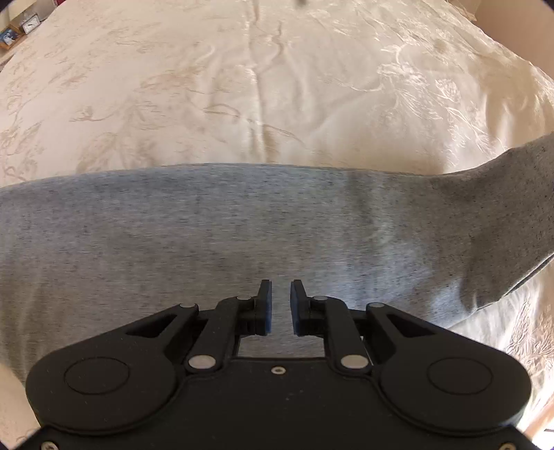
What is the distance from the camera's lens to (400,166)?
0.801ft

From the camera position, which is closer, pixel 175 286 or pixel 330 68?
pixel 175 286

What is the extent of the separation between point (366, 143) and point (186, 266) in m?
0.21

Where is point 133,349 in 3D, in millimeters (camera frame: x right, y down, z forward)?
(-42, 35, 58)

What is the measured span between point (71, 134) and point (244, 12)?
1.186 feet

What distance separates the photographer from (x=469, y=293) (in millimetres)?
199

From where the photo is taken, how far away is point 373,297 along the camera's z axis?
7.75 inches

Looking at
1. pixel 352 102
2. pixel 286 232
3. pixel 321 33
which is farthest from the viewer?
pixel 321 33

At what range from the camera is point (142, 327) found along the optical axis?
74 millimetres

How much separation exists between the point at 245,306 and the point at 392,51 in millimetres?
444

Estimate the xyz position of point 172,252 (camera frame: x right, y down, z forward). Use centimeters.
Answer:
(-8.6, 2.2, 19.4)

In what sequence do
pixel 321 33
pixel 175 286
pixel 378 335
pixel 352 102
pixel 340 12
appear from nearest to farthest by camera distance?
1. pixel 378 335
2. pixel 175 286
3. pixel 352 102
4. pixel 321 33
5. pixel 340 12

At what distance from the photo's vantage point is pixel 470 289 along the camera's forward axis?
0.20 metres

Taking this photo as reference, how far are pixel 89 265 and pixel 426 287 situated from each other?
303mm

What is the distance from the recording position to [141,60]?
28.4 centimetres

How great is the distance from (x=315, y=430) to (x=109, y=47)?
0.55 metres

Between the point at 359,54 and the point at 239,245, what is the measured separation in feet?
1.08

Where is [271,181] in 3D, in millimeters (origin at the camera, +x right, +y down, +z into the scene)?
(-8, -38, 223)

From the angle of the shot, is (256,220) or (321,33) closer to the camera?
(256,220)

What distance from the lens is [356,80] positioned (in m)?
0.28

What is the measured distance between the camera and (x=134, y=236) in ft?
0.64

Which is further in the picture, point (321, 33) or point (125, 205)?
point (321, 33)

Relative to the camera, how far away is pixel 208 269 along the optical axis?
0.19 m
